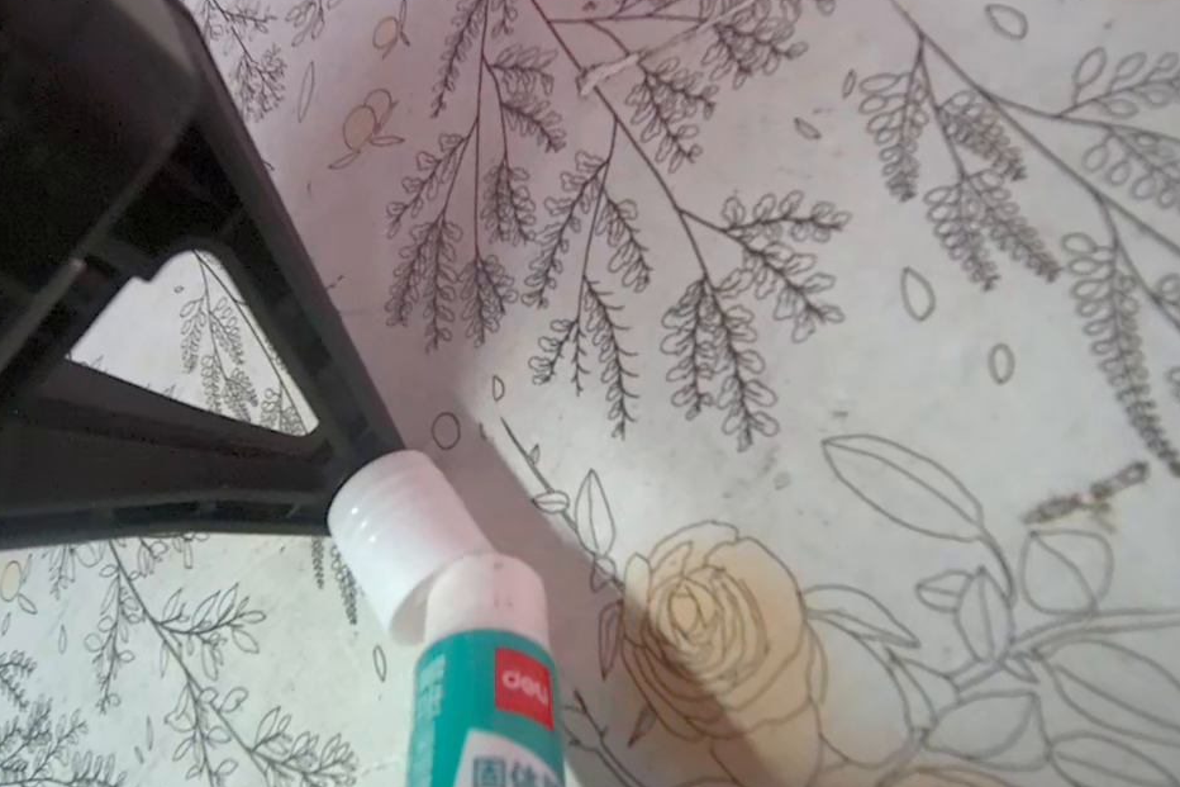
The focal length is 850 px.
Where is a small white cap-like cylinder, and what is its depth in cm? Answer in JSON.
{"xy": [396, 520], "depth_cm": 12.0}
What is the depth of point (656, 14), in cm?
14.3
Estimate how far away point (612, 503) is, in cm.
12.7
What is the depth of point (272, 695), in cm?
15.2
